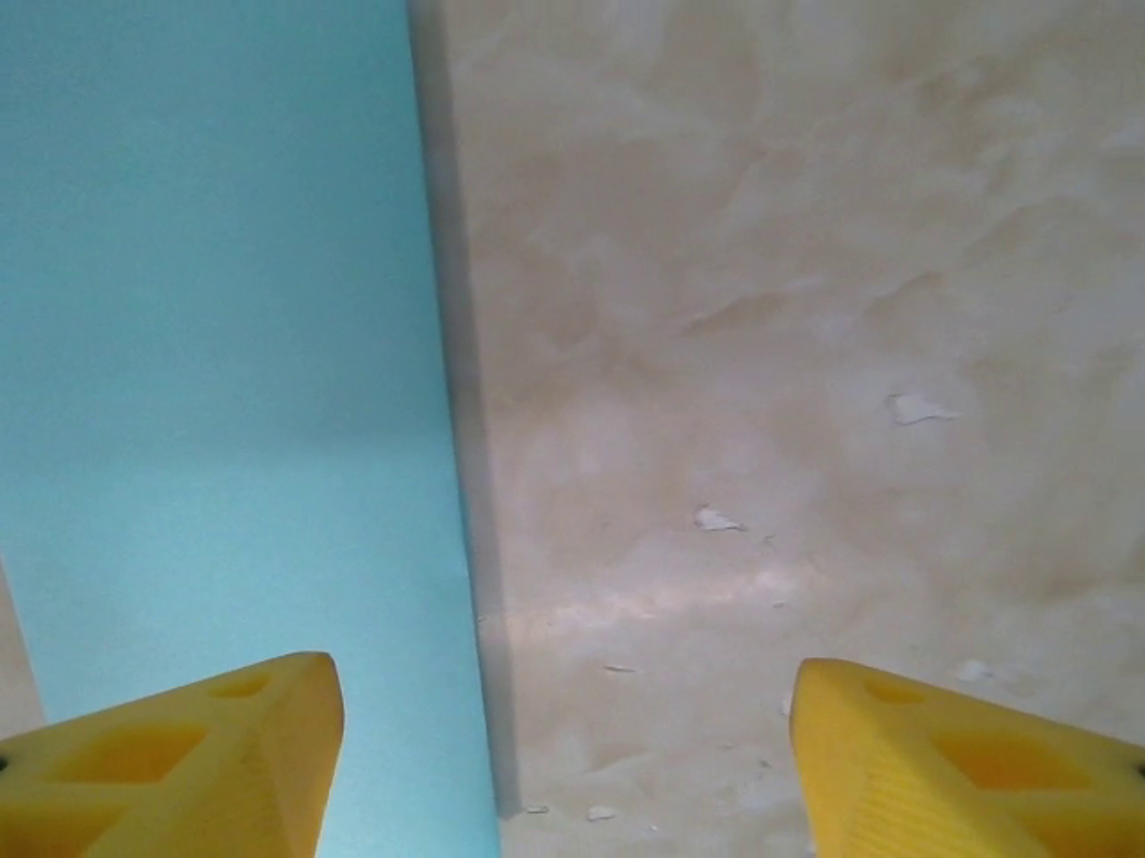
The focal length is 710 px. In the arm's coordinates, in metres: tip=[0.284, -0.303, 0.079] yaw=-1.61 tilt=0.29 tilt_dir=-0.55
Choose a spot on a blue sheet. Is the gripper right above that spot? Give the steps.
Blue sheet: at (228, 481)
Spot straight below the gripper: (523, 531)
Gap right in the picture: about -0.062 m
Gap up in the picture: about 0.013 m
Picture right, in the arm's axes = (cos(yaw), sin(yaw)) = (cos(-1.61), sin(-1.61)) = (-0.039, -0.999)
Picture up, in the arm's axes = (-sin(yaw), cos(yaw)) = (0.999, -0.039)
Move = gap right * picture right + gap up * picture up = -0.062 * (-0.039, -0.999) + 0.013 * (0.999, -0.039) = (0.015, 0.061) m
New position = tip + move = (0.284, -0.303) + (0.015, 0.061) = (0.299, -0.242) m
Distance to move = sqrt(0.015^2 + 0.061^2) = 0.063 m
Lined up (within 0.02 m)? 0.063 >= 0.02, so no
